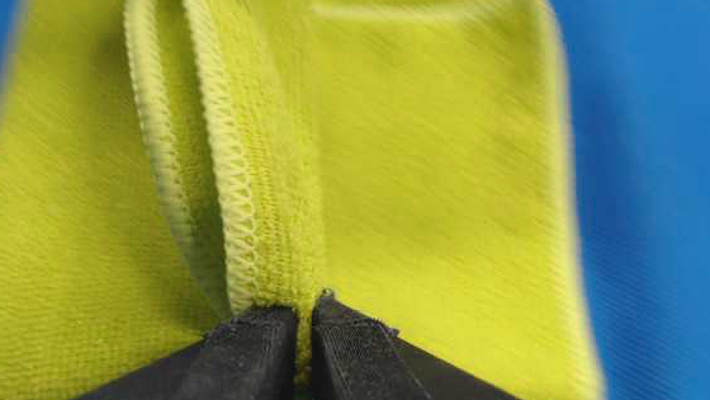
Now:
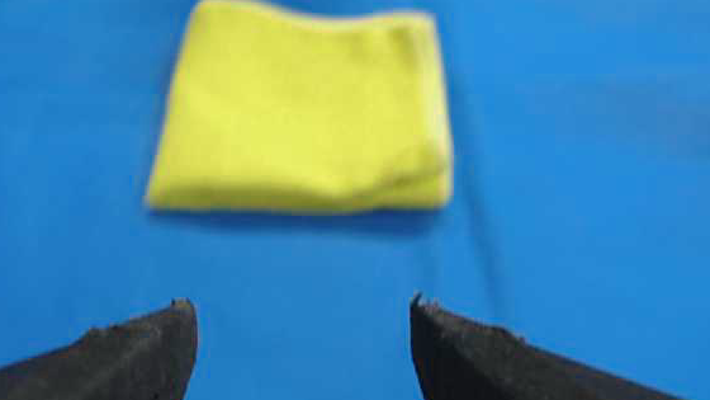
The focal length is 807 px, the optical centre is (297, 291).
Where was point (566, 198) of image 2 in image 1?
out of view
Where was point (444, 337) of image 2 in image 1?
on the gripper
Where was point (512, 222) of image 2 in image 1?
out of view
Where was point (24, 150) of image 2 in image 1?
out of view
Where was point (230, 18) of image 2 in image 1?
out of view
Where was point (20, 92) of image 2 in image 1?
out of view
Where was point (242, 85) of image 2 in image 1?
out of view
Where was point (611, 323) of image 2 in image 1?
out of view
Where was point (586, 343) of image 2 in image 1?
out of view
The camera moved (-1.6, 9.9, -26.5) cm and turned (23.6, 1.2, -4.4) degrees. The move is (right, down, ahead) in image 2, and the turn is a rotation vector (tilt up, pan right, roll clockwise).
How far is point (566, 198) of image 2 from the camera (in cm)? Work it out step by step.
Match in image 1: out of view, so can't triangulate
Estimated depth ~ 39.7 cm
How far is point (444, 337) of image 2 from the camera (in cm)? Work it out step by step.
Match in image 1: it moves with the camera, so can't triangulate
Estimated depth ~ 13.7 cm
